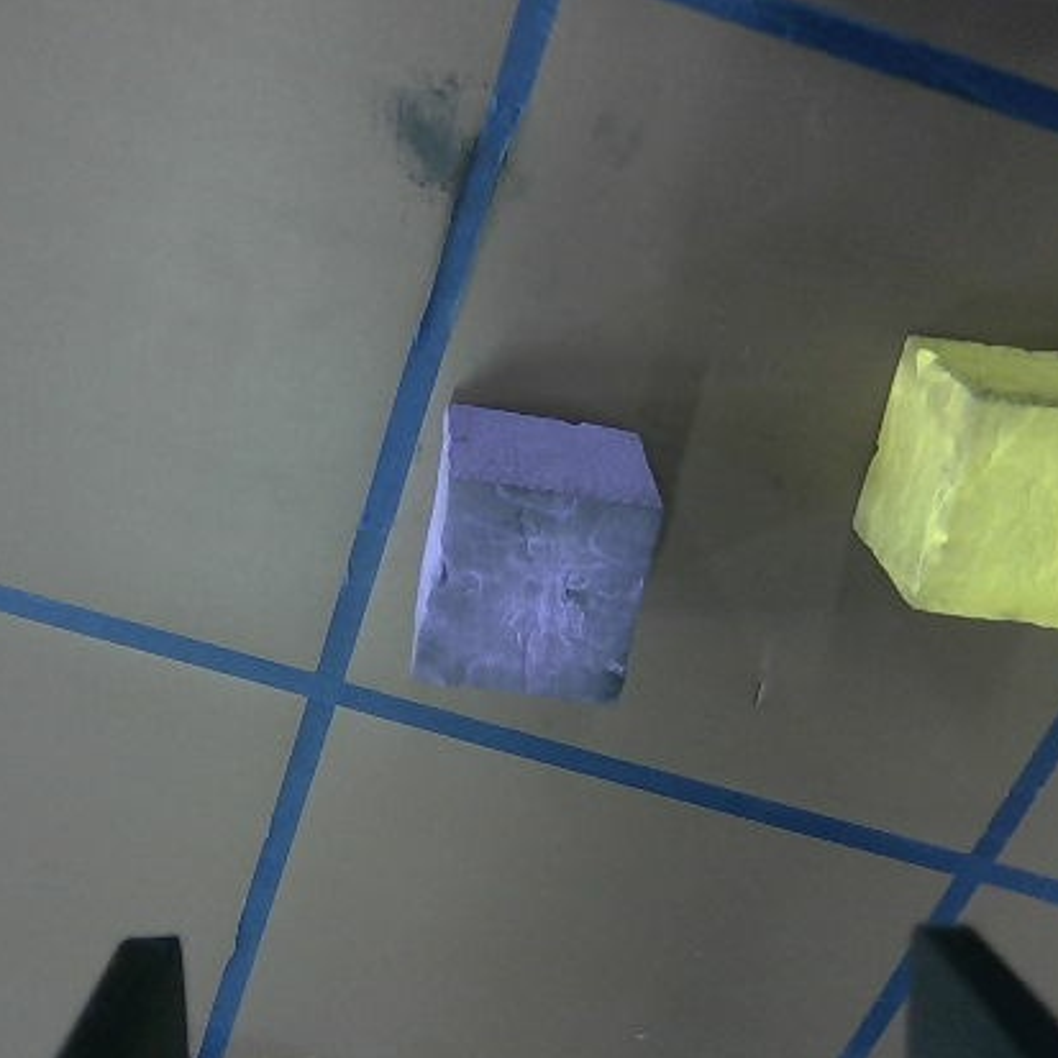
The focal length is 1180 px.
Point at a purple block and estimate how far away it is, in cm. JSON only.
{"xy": [539, 557], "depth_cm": 31.4}
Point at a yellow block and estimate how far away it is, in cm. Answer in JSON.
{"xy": [1031, 485], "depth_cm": 30.0}
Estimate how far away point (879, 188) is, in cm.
32.7
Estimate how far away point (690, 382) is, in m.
0.352
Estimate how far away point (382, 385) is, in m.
0.356
